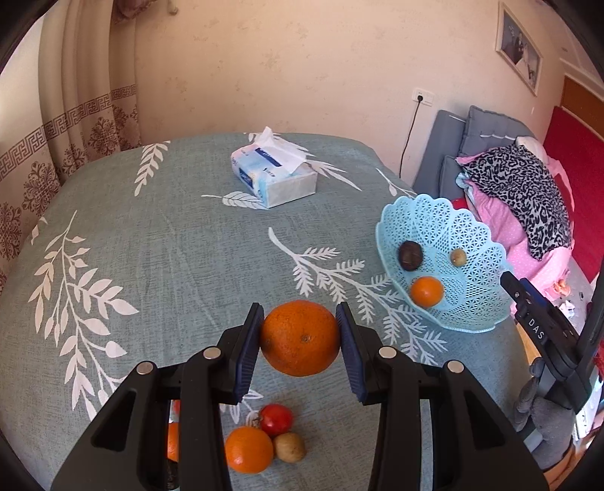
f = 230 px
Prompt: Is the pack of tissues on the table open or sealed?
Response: Open, with a tissue sticking out

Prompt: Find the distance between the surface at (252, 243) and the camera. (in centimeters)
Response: Looks like 28.7 cm.

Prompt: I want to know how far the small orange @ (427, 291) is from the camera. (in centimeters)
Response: The camera is 23.1 cm from the small orange @ (427, 291).

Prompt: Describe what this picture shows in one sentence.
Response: A black gripper is at an orange above a table covered with a leaf-print cloth, with more fruit, a light blue basket and a pack of tissues on it.

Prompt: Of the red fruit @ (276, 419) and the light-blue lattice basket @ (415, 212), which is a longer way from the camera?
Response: The light-blue lattice basket, I'd say.

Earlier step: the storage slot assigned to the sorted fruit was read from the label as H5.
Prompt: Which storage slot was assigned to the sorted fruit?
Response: The sorted fruit was assigned to slot H5.

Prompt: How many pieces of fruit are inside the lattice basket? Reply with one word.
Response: Three

